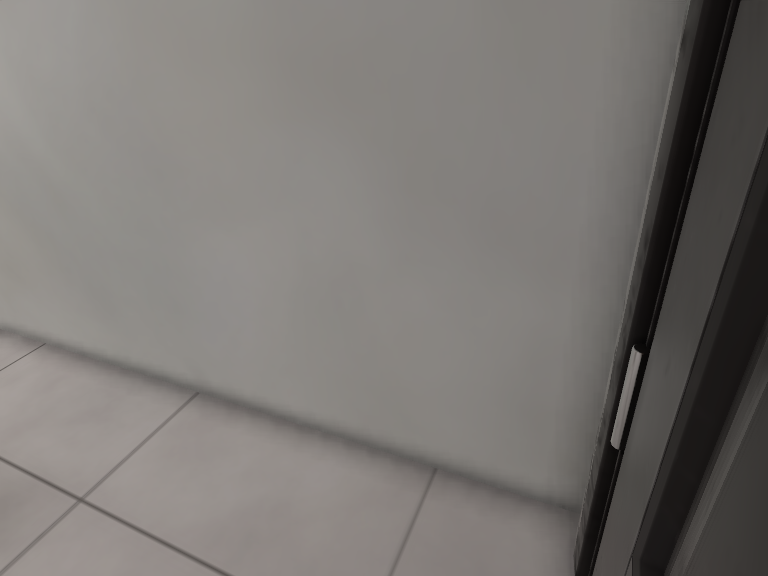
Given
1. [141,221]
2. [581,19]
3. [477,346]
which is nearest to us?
[581,19]

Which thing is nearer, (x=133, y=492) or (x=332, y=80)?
(x=332, y=80)

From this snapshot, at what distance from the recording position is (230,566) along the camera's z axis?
498mm

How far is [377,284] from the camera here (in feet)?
1.554

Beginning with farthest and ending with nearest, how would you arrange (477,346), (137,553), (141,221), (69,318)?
(69,318)
(141,221)
(137,553)
(477,346)

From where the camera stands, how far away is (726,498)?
0.433ft

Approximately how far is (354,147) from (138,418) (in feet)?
1.829

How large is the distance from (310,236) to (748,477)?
41.1 centimetres

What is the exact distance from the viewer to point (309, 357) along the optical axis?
57.9cm

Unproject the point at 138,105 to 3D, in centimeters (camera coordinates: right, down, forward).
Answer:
(-25.9, -19.3, 49.1)

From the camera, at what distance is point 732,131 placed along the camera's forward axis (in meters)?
0.176

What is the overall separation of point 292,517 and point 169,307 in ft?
1.086

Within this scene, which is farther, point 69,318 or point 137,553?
point 69,318

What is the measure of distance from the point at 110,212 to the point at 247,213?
0.766 ft

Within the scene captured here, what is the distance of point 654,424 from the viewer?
0.238 m

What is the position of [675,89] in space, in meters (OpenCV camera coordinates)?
(0.154, -0.105, 0.245)

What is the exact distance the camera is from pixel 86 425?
70.1 cm

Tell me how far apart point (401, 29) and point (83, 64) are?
36.9 centimetres

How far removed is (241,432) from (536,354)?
0.438 meters

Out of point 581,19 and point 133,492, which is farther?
point 133,492

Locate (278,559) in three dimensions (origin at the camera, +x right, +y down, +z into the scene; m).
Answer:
(-0.113, 0.292, 0.500)

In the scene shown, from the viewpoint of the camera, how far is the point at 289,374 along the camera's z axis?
2.018 feet

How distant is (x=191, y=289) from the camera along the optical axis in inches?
24.16
